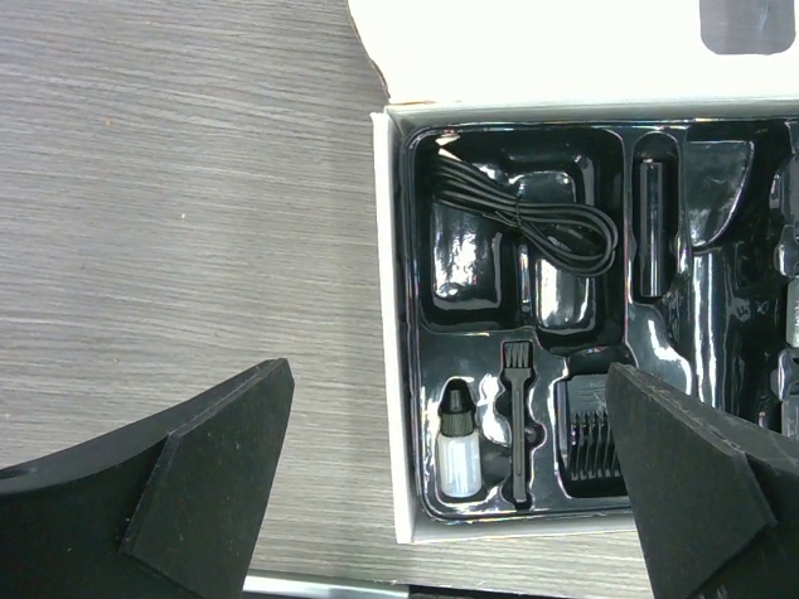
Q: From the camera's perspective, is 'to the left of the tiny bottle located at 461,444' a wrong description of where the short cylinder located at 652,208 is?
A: Yes.
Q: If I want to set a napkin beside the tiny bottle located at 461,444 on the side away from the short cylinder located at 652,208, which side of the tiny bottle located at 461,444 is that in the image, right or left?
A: Left.
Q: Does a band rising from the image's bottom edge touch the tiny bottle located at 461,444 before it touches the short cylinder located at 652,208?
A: Yes.
